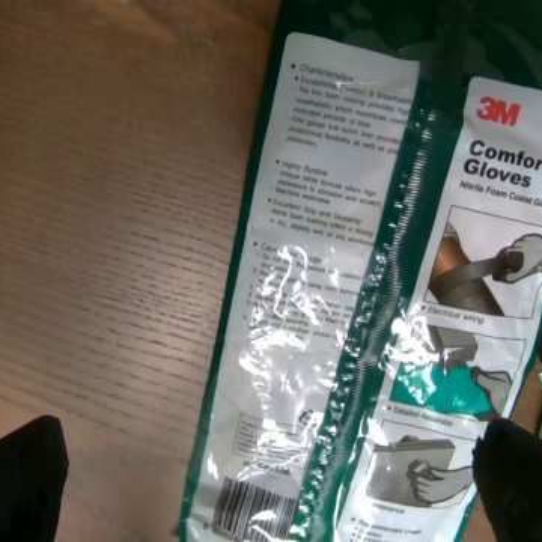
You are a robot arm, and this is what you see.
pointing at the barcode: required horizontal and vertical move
Jog 0.2 inches left and 5.1 inches down.
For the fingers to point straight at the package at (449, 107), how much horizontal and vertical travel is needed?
That's 2.6 inches right and 1.9 inches up.
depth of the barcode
About 9.0 inches.
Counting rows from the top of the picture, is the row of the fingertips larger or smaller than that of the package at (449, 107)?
The row number is larger for the fingertips.
